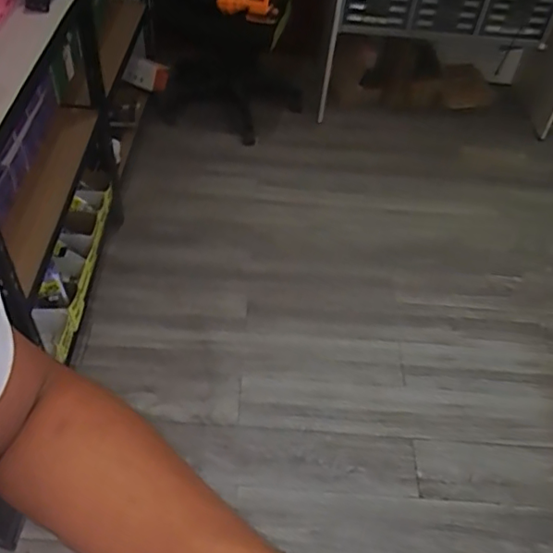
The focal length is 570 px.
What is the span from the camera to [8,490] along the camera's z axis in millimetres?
349

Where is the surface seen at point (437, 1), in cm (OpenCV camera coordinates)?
(49.2, -83.9, 173.2)

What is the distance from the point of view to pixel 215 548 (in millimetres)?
292

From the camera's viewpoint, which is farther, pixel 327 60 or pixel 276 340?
pixel 327 60

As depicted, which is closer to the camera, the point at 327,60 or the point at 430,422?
the point at 430,422

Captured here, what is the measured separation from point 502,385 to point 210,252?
0.93 m

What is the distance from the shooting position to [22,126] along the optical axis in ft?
4.28

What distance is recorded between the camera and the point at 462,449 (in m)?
1.48

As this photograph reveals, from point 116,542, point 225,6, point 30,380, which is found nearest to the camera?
point 116,542

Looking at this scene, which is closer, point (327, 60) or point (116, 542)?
point (116, 542)

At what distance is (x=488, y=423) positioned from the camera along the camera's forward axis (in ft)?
5.00

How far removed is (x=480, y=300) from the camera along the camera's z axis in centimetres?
182.4

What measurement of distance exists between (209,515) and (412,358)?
1387 mm

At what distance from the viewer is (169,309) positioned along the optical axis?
1678 mm

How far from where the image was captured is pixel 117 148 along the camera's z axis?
5.638ft

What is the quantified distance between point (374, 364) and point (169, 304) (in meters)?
0.62

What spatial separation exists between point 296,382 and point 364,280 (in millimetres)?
450

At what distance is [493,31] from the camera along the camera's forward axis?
6.414 ft

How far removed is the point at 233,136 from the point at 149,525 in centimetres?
203.9

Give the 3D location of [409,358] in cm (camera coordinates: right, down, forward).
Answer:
(37.2, 22.9, 163.1)

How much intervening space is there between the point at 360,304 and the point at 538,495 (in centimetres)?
66.7

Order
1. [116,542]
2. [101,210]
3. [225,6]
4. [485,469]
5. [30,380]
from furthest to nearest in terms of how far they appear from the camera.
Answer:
1. [225,6]
2. [101,210]
3. [485,469]
4. [30,380]
5. [116,542]

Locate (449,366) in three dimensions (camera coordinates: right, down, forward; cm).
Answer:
(48.1, 25.0, 162.1)
